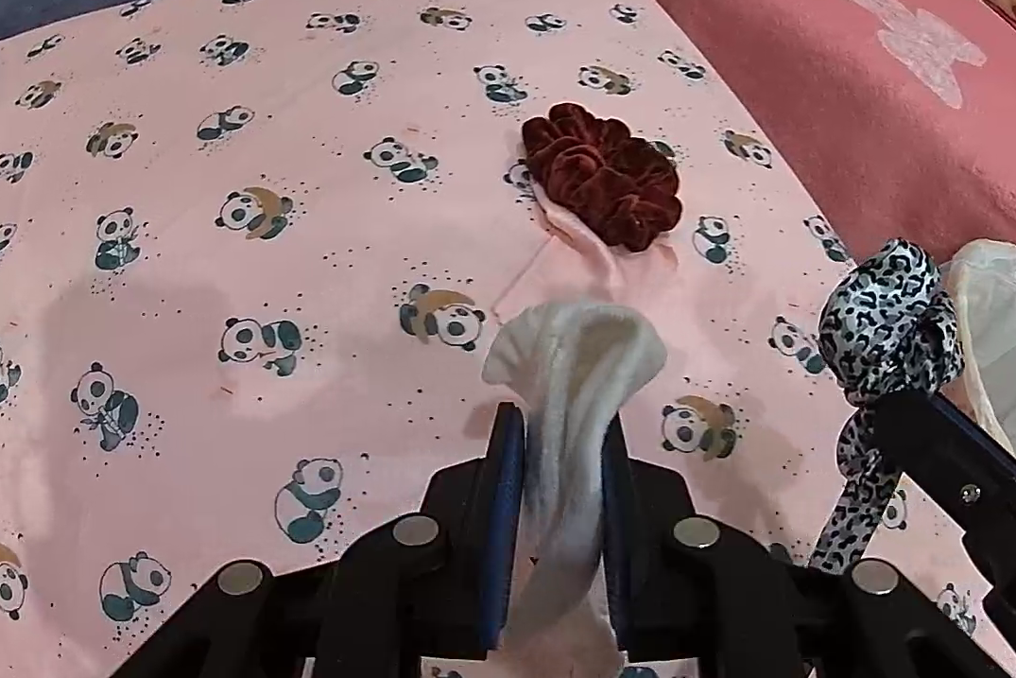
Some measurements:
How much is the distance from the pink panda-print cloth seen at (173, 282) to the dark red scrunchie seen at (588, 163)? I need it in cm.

It's about 19.0 cm.

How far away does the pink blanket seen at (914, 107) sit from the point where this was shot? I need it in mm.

I'd estimate 407 mm.

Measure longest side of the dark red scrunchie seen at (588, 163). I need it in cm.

That's around 8.6 cm.

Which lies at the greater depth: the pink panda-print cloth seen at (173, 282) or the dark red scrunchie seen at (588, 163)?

The dark red scrunchie, it's more distant.

